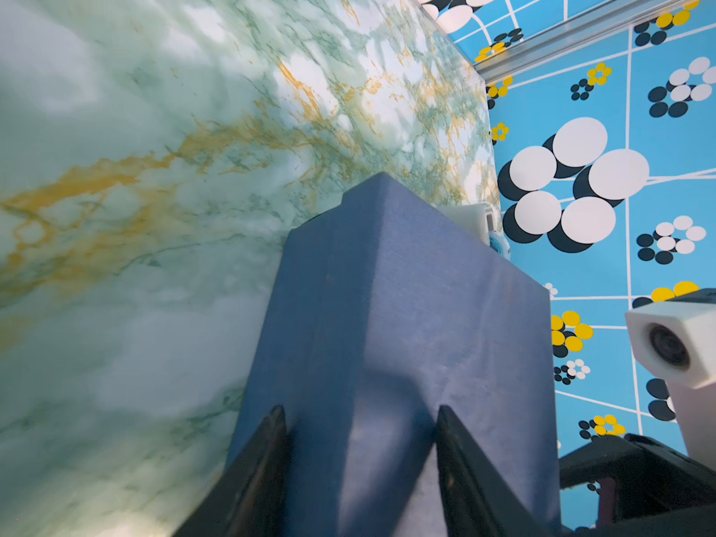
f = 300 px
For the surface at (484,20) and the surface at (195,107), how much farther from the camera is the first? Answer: 30.4 cm.
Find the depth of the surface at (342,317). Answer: 9.5 cm.
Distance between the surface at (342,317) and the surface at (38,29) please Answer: Best guess: 12.0 cm.
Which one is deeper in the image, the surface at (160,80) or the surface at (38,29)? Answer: The farther one is the surface at (160,80).
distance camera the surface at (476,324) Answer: It's 12.2 cm away.
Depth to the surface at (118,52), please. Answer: The depth is 10.0 cm.
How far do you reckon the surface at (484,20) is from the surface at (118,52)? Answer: It's about 50.4 cm.
